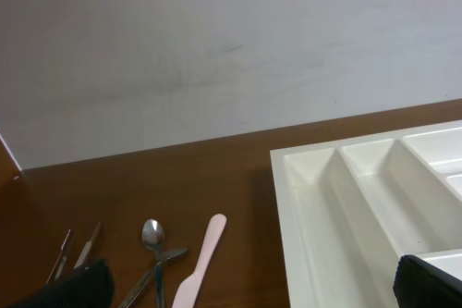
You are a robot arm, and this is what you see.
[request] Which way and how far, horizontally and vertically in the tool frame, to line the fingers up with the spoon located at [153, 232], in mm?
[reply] 126 mm to the left and 162 mm down
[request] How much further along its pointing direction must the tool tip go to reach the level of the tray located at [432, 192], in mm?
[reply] 218 mm
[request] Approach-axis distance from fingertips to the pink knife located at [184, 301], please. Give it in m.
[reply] 0.137 m
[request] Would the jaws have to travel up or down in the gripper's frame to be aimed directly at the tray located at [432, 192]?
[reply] down
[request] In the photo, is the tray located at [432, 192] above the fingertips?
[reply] yes
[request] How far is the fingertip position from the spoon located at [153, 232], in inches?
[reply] 12.0 in
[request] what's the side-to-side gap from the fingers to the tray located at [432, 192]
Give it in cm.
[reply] 19.8 cm to the right
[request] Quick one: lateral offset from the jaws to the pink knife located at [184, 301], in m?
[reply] 0.071 m to the left
